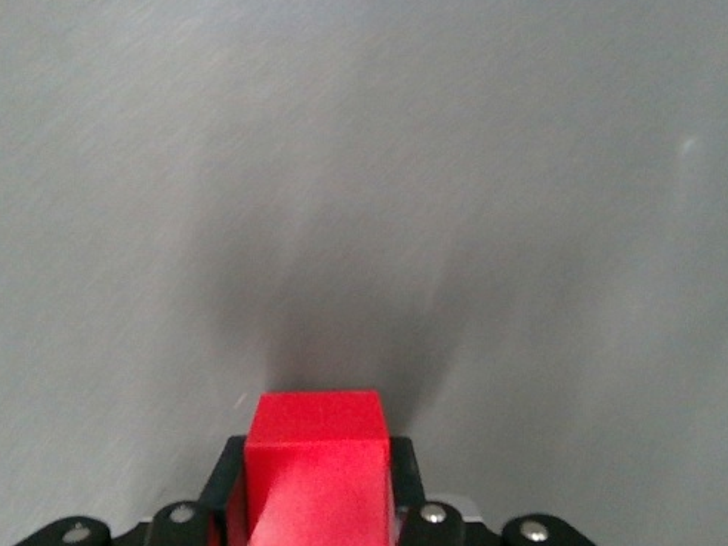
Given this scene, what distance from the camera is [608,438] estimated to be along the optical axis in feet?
0.640

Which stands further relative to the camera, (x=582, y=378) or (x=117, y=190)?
(x=582, y=378)

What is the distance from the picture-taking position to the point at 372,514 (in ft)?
0.441

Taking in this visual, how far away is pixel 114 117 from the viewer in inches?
6.38

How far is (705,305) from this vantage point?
193 millimetres

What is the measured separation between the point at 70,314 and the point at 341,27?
0.117 meters

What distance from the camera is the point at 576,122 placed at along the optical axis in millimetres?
180

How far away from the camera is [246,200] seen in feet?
0.557

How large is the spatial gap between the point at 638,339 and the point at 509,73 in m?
0.097

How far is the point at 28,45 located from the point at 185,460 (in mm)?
130

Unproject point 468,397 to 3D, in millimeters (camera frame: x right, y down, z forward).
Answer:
(34, 40, 187)

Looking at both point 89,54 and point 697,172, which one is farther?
point 697,172

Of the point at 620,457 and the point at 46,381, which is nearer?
the point at 46,381

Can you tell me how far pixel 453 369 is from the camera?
185mm

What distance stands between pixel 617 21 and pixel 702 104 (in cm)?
3.9

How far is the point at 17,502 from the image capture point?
172mm

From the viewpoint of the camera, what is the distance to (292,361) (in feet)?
0.583

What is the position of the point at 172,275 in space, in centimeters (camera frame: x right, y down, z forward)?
(-5.7, 0.1, 17.0)

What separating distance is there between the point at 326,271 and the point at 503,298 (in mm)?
57

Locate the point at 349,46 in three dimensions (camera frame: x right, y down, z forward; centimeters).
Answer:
(-0.4, -6.7, 16.8)

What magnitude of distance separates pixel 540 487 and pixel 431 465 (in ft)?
0.129
